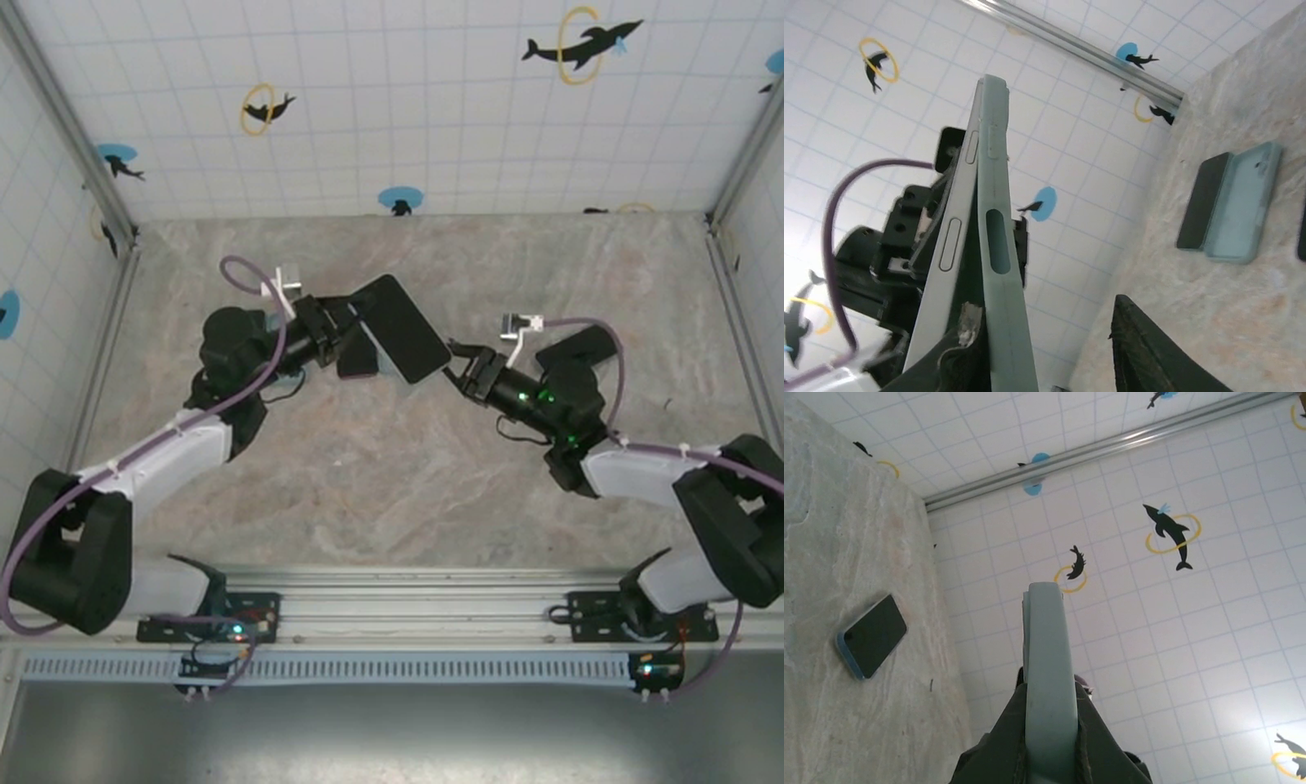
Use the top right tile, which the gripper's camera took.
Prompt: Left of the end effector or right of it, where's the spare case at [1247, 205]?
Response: Right

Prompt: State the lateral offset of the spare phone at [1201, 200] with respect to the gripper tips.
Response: Right 214 millimetres

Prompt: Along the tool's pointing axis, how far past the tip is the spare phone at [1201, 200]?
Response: 340 millimetres

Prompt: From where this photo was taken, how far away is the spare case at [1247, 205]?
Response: 371 millimetres

